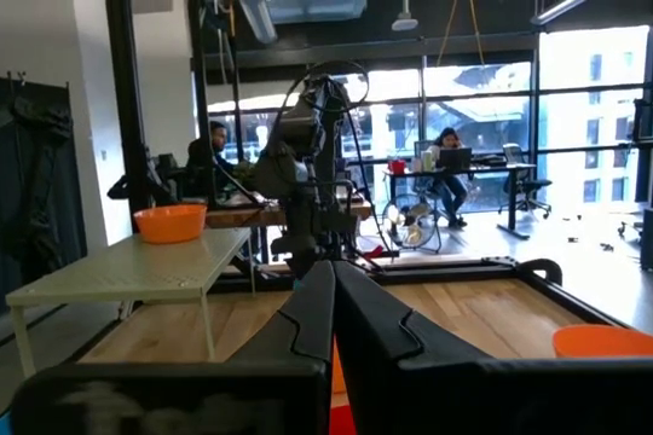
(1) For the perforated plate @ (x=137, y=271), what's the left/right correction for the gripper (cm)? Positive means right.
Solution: -21.3
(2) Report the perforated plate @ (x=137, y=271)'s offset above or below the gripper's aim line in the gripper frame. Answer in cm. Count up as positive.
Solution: -17.5
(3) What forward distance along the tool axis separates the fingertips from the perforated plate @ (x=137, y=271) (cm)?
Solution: 32.8
